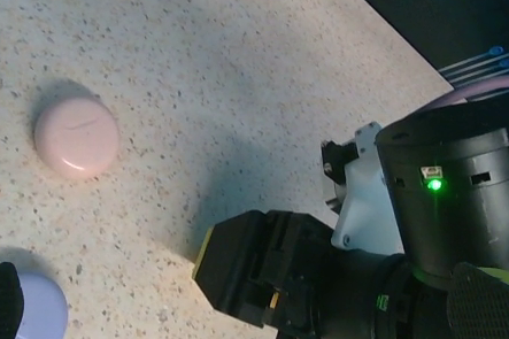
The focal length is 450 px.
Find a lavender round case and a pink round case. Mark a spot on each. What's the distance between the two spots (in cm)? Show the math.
Lavender round case: at (33, 338), depth ≈ 21.1 cm
Pink round case: at (76, 137), depth ≈ 25.1 cm
Gap across the image ≈ 9.5 cm
Depth gap = 25.1 - 21.1 = 4.0 cm
Straight-line distance = sqrt(gap across the image^2 + depth gap^2) = sqrt(9.5^2 + 4.0^2) = 10.3 cm
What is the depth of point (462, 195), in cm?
15.2
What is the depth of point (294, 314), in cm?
22.9
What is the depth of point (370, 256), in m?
0.232
